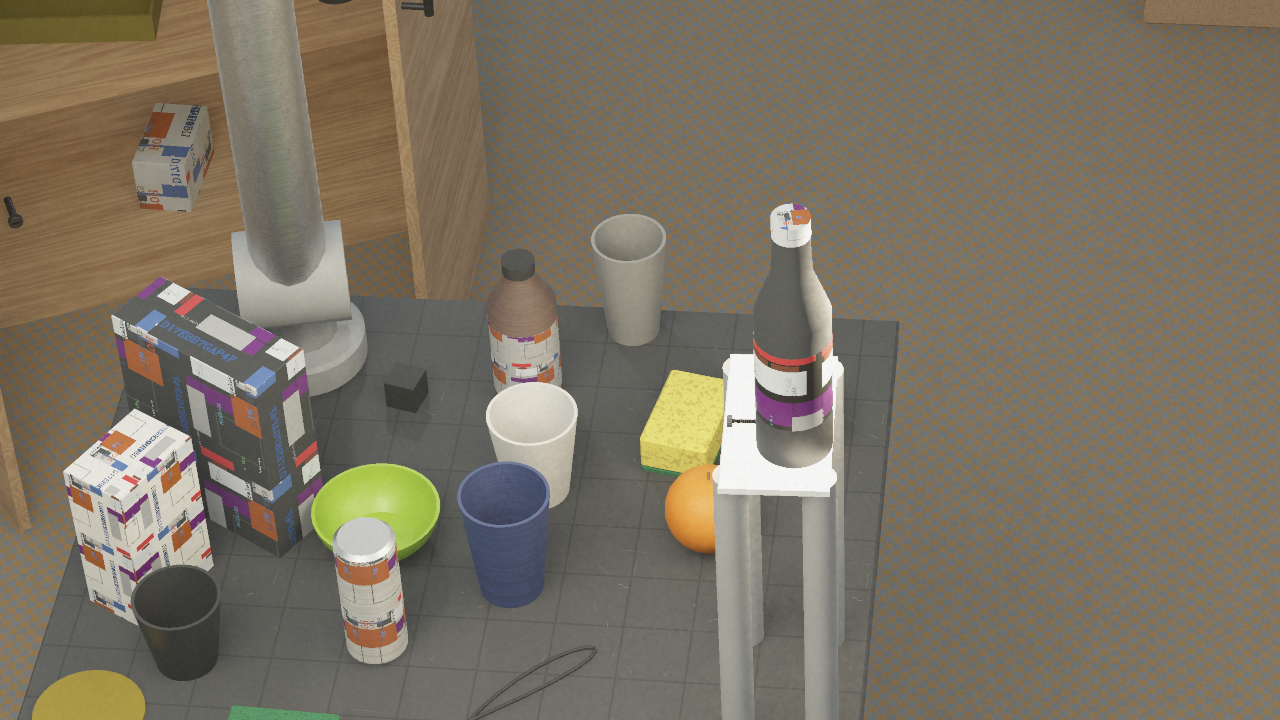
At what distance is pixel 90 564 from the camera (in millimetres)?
3105

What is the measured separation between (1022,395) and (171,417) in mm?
1470

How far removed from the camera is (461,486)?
3071 millimetres

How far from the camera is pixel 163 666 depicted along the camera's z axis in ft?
10.046

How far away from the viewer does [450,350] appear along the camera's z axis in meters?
3.364

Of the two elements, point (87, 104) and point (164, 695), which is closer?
point (164, 695)

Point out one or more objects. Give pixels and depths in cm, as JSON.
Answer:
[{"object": "sponge", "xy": [684, 425], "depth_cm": 321.9}, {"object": "cube", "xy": [406, 387], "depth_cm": 328.6}]

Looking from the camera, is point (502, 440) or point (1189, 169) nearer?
point (502, 440)

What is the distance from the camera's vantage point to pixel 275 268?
3236 mm

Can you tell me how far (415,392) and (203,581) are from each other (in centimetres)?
32.2

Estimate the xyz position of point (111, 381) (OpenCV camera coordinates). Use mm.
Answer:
(-651, 26, 4418)

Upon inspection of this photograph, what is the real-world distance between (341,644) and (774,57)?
190.8cm

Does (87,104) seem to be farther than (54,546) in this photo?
Yes

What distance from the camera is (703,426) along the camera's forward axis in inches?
126.64

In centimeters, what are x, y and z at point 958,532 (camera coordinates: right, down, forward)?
(37.0, 20.0, 416.8)

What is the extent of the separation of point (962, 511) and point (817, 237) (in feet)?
1.700

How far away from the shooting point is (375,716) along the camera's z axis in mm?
3033

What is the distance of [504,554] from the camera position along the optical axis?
3.061 metres
